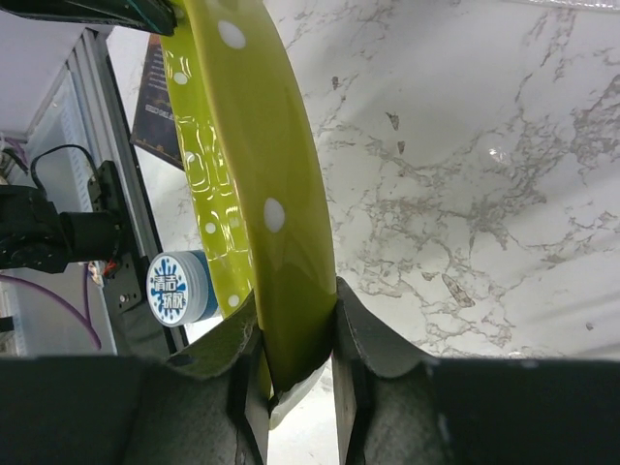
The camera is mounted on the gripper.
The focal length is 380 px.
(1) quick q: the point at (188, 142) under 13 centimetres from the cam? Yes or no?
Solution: no
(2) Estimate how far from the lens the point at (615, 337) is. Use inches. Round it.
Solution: I'd estimate 8 inches.
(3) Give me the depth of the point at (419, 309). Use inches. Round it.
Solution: The point at (419, 309) sits about 10 inches away.
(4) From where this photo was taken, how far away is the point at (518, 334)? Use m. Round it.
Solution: It's roughly 0.23 metres from the lens.
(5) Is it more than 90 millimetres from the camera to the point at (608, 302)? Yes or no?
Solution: yes
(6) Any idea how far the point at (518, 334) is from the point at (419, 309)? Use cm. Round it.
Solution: It's about 6 centimetres.
